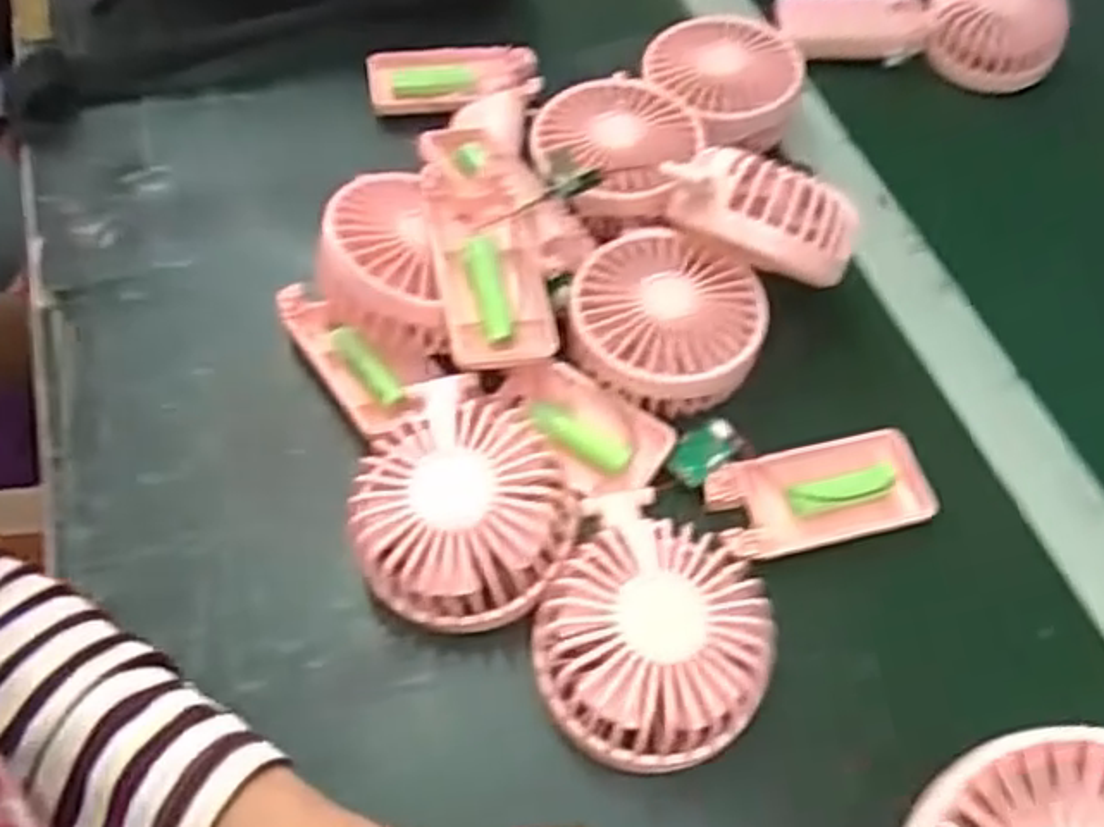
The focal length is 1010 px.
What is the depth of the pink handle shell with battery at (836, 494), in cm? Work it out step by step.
Edge pixels: (708, 511), (919, 463)
Actual size ≈ 9.5 cm
Size in the image = √((919 − 708)² + (511 − 463)²) = 216 px
Depth = focal length × actual size / size in the image = 1010 × 9.5 / 216 = 44.4 cm
